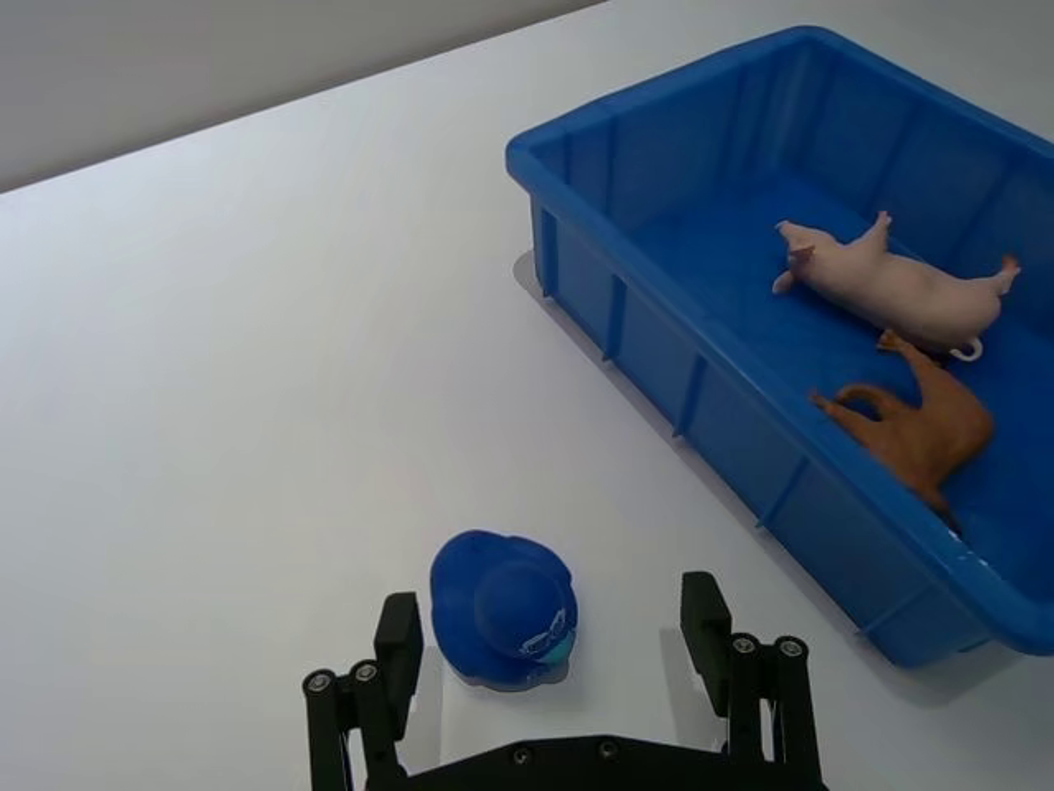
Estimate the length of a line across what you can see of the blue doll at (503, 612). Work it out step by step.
Real span ≈ 4.5 cm
Opposite edges: (503, 536), (503, 689)
Span in the image = 689 − 536 = 153 px
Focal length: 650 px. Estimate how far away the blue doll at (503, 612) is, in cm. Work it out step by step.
Depth = focal length × real span ÷ span in the image = 650 × 4.5 ÷ 153 = 19.1 cm
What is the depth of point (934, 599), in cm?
17.1
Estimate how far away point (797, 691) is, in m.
0.146
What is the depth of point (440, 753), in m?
0.195
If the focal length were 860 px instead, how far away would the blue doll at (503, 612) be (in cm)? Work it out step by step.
Depth = focal length × real span ÷ span in the image = 860 × 4.5 ÷ 153 = 25.3 cm
